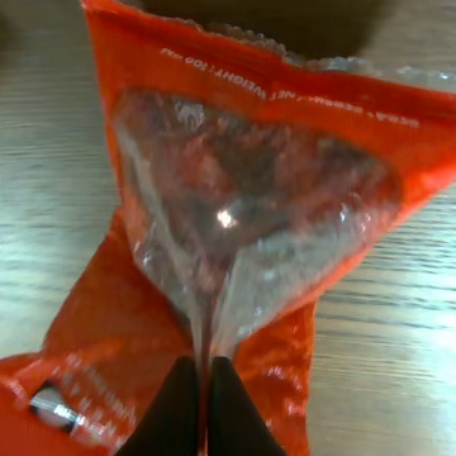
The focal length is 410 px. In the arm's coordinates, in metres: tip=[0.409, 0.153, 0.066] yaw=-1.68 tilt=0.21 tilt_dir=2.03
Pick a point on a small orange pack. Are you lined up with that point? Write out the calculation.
Small orange pack: at (281, 153)
Spot straight below the gripper: (236, 217)
Offset right in the picture ≈ 0.014 m
Offset up in the picture ≈ 0.036 m
Picture right, in the arm's axes = (cos(yaw), sin(yaw)) = (cos(-1.68), sin(-1.68)) = (-0.109, -0.994)
Picture up, in the arm's axes = (-sin(yaw), cos(yaw)) = (0.994, -0.109)
Move = offset right × picture right + offset up × picture up = 0.014 × (-0.109, -0.994) + 0.036 × (0.994, -0.109) = (0.034, -0.018) m
Goal = tip + move = (0.409, 0.153) + (0.034, -0.018) = (0.443, 0.135) m
Length of the move = √(0.034² + (-0.018)²) = 0.038 m
Lined up (within 0.02 m)? 0.038 ≥ 0.02, so no
